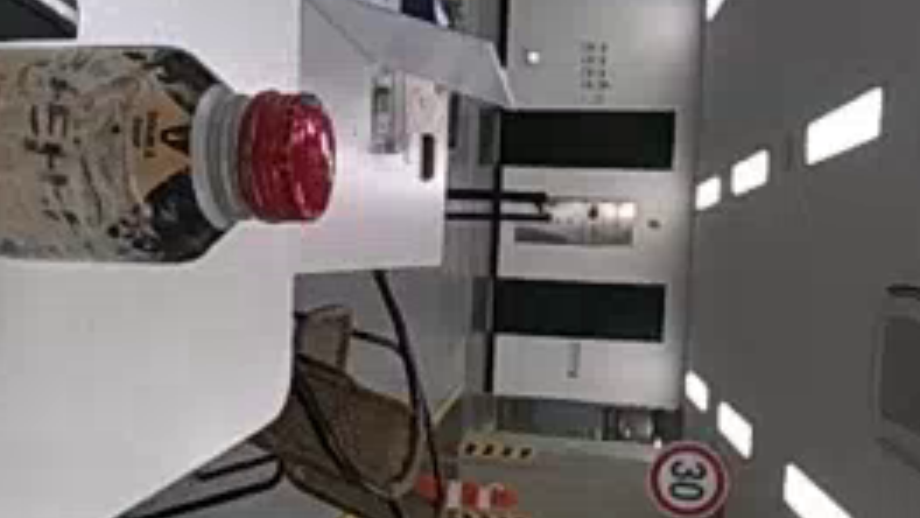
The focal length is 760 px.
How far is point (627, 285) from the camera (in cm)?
886.4
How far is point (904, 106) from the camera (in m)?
3.885
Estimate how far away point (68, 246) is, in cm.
21.9
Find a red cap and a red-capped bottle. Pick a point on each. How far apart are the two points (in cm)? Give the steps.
Red cap: pixel (285, 152), depth ~ 20.7 cm
Red-capped bottle: pixel (68, 152), depth ~ 20.1 cm
Gap in the image plane ~ 5.7 cm
Depth gap = 20.7 - 20.1 = 0.6 cm
Straight-line distance = sqrt(gap in the image plane**2 + depth gap**2) = sqrt(5.7**2 + 0.6**2) = 5.7 cm
